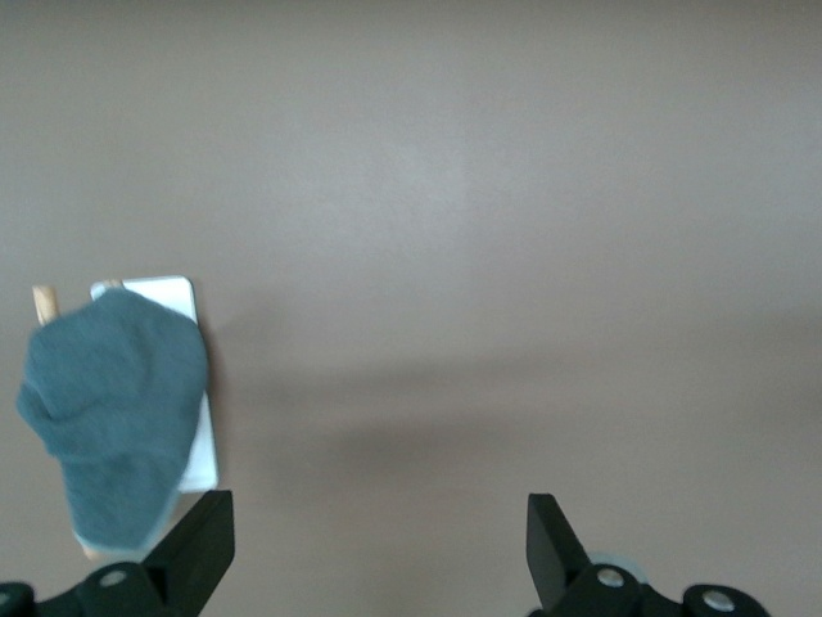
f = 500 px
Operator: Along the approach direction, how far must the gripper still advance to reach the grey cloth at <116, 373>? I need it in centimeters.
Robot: Something like 27.2 cm.
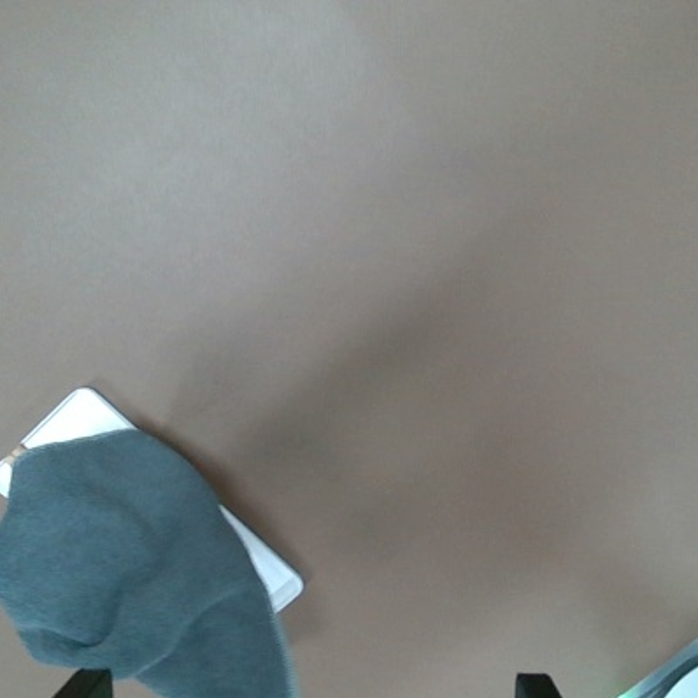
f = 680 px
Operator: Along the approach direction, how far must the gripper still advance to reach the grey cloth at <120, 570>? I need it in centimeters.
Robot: Something like 24.9 cm.
